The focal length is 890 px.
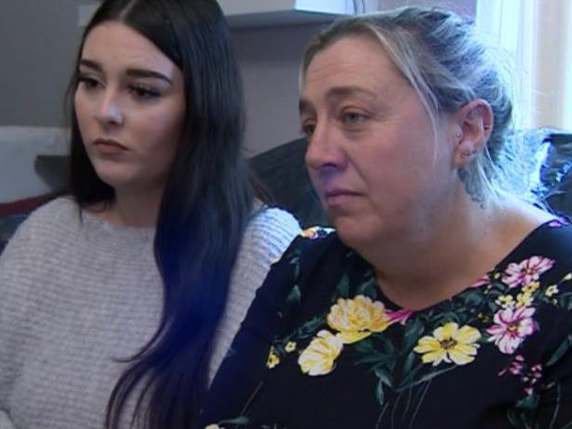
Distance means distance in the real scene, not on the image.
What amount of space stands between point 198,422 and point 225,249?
26cm

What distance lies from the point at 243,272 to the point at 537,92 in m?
0.87

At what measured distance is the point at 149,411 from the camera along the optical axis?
1.13 m

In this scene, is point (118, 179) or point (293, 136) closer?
point (118, 179)

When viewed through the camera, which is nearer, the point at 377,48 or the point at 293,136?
the point at 377,48

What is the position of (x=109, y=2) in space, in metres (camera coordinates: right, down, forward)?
(-0.25, -0.30, 1.25)

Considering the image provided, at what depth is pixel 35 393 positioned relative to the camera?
1195 mm

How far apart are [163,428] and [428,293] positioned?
0.40m

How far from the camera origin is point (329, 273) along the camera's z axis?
1.06 meters

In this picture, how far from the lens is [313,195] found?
5.63 ft

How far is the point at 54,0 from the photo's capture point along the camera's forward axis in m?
3.35

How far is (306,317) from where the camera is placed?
3.41ft

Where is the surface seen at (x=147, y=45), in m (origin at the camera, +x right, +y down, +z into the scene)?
(-0.19, -0.23, 1.19)

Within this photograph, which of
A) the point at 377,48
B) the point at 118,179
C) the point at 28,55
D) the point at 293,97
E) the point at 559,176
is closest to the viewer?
the point at 377,48

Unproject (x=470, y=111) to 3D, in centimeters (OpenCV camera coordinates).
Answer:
(19, -11, 93)

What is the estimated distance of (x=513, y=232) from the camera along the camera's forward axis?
939 mm

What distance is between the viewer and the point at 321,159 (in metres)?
0.93

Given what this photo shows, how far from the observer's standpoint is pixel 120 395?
114 cm

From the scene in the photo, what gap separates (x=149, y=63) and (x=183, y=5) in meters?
0.11

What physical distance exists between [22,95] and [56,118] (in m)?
0.30

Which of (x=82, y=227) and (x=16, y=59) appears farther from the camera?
(x=16, y=59)

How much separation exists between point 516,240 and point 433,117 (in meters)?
0.15

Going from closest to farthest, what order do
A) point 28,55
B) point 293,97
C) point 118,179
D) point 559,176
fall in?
point 118,179
point 559,176
point 293,97
point 28,55
